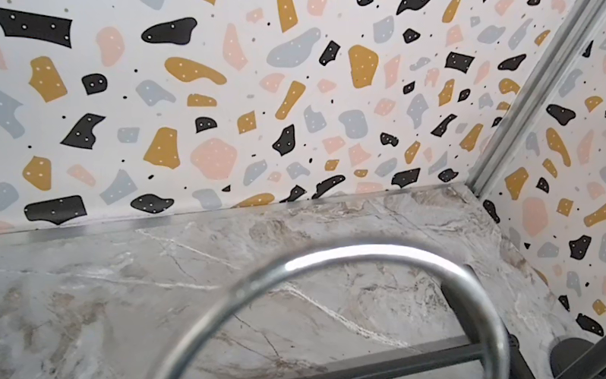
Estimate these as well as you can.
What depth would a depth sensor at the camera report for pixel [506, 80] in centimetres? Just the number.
77.9
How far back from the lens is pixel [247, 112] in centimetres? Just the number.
60.5
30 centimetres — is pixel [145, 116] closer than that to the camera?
No
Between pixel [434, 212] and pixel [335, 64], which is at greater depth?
pixel [434, 212]
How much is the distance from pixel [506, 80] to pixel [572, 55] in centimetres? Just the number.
10.0
